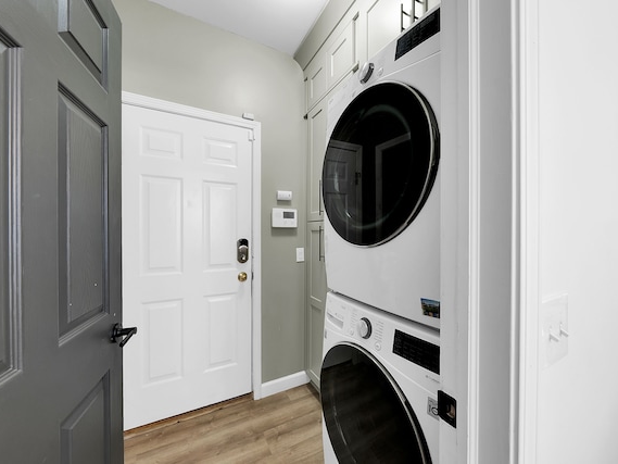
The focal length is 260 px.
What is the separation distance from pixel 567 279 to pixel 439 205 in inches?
10.5

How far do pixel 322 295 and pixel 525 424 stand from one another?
150 centimetres

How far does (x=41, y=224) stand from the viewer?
0.53 metres

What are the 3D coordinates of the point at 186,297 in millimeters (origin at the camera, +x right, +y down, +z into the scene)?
(-793, 423, 1730)

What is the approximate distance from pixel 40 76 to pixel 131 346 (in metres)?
1.54

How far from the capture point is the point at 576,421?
525mm

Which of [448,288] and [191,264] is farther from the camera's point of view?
[191,264]

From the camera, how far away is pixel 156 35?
1658 mm

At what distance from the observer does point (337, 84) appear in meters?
1.64

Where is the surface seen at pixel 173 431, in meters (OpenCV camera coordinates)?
(-0.81, 1.20, 1.60)

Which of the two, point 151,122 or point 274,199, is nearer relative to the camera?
point 151,122

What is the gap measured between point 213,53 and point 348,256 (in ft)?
5.80

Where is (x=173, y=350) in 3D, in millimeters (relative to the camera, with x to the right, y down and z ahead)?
(-860, 754, 1698)

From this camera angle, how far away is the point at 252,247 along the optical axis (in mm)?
1914

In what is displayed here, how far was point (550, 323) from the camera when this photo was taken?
440 millimetres

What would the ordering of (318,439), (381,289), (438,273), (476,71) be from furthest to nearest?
(318,439)
(381,289)
(438,273)
(476,71)

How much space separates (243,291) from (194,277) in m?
0.35

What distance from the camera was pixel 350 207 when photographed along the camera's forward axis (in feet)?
2.96

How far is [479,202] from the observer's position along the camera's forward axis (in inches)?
15.8

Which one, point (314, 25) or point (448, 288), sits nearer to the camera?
point (448, 288)

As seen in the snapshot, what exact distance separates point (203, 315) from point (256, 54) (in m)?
1.90

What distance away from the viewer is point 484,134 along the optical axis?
39cm

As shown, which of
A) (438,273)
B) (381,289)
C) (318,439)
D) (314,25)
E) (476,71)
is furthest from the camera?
(314,25)
